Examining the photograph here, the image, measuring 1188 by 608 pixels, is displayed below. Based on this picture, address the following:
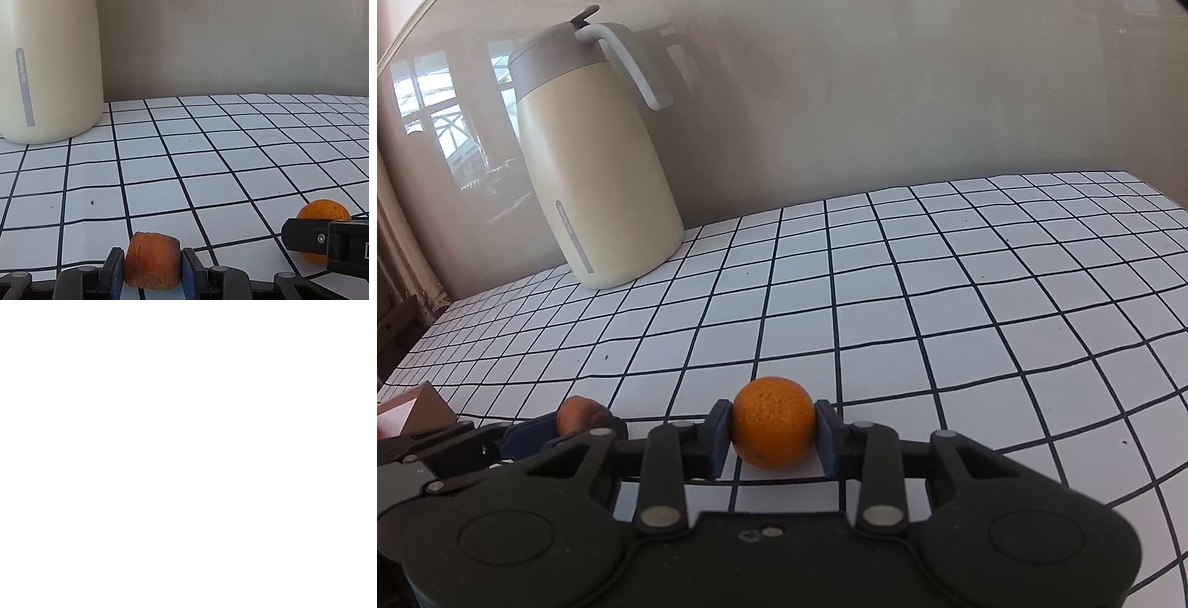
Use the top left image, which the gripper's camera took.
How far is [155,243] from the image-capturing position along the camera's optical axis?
136 millimetres

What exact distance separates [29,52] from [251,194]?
0.23 m

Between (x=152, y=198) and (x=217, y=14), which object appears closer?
(x=152, y=198)

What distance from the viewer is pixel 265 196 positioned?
237 mm

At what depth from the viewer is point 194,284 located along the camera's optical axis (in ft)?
0.33

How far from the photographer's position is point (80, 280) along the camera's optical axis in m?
0.09

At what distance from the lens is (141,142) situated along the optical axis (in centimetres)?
30.7

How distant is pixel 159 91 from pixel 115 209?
267 millimetres

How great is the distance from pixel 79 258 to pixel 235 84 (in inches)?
14.79

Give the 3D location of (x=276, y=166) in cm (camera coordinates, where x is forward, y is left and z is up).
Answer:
(27.8, -8.6, -1.4)

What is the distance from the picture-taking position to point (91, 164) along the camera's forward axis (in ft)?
0.88

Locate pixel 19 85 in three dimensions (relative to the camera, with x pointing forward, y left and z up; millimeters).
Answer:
(256, 154, 65)

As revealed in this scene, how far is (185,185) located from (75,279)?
163mm

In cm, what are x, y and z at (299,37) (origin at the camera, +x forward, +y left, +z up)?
(46.3, -19.4, 18.9)

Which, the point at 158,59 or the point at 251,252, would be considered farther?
the point at 158,59

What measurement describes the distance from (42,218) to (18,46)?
0.16 meters

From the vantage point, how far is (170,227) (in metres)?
0.20

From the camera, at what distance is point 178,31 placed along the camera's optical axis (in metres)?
0.41

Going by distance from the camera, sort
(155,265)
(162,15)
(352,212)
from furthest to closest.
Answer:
1. (162,15)
2. (352,212)
3. (155,265)

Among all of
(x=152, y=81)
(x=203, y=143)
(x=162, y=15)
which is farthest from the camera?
(x=152, y=81)

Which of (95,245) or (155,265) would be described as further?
(95,245)

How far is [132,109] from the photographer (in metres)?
0.38

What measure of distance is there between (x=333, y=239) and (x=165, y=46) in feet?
1.22
